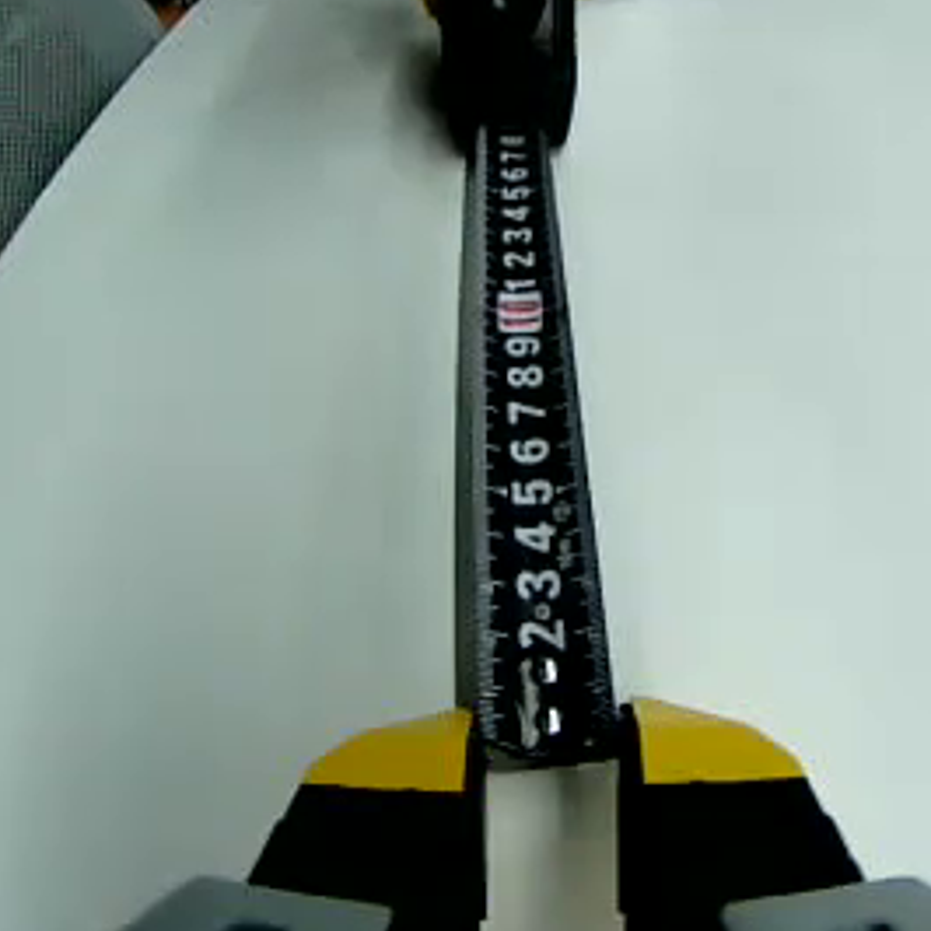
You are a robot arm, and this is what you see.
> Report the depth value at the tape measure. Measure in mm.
111 mm
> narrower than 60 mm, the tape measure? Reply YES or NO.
YES
